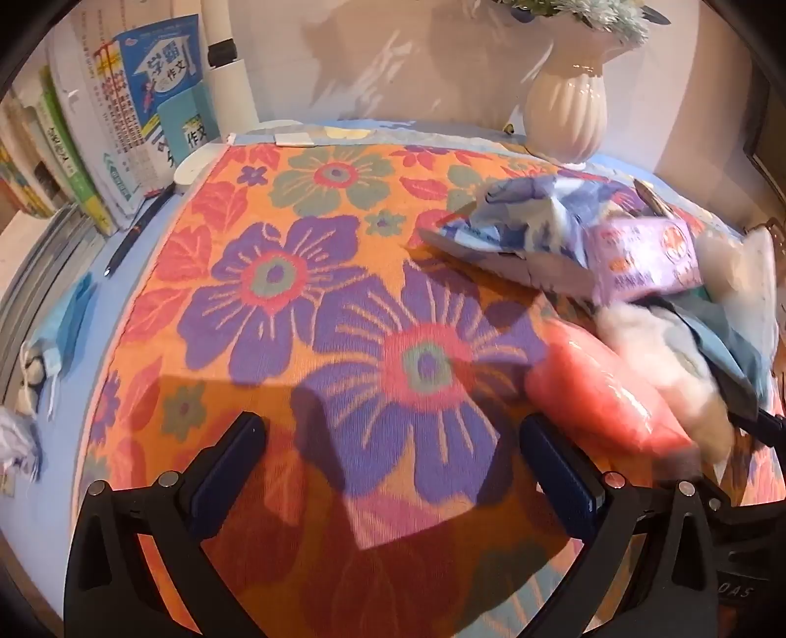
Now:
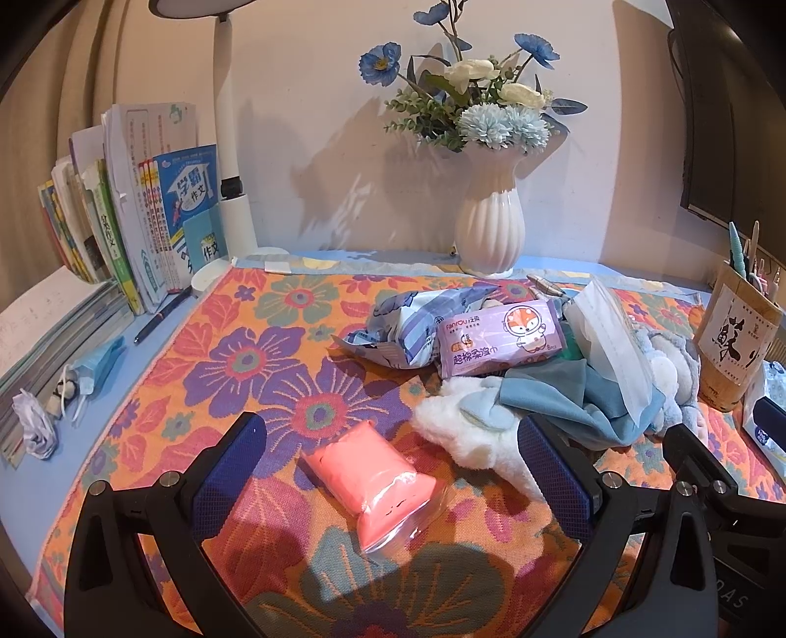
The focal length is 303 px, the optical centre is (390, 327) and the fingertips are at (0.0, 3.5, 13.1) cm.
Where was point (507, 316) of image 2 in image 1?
[663, 234]
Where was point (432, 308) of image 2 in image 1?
[569, 203]
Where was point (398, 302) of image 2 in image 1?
[539, 187]
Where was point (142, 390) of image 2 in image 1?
[119, 356]
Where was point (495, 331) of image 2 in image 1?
[655, 252]
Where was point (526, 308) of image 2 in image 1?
[676, 229]
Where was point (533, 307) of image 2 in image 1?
[680, 228]
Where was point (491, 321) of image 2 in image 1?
[651, 238]
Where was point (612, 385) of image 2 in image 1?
[745, 344]
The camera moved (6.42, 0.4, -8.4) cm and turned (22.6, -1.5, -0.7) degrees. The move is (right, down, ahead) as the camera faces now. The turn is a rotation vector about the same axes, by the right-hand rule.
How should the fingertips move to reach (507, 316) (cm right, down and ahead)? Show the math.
Match in image 1: (663, 234)
Lens distortion: too large to triangulate
Estimated depth: about 19.2 cm
Right of the camera: about 7.9 cm
Down from the camera: about -0.8 cm
From the fingertips = (right, down, depth) - fingertips = (7.9, -0.8, 19.2) - (0.0, 3.5, 13.1) = (7.9, -4.3, 6.1) cm
Is that point where the fingertips would close? no
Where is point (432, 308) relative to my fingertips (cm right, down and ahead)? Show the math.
Match in image 1: (569, 203)
Lens distortion: too large to triangulate
Estimated depth: about 22.0 cm
Right of the camera = (x - centre x) * depth / focal length = (432 - 390) * 22.0 / 303 = 3.0 cm
Down from the camera = (y - centre y) * depth / focal length = (308 - 327) * 22.0 / 303 = -1.4 cm
From the fingertips = (right, down, depth) - fingertips = (3.0, -1.4, 22.0) - (0.0, 3.5, 13.1) = (3.0, -4.9, 8.9) cm
Is that point where the fingertips would close? no
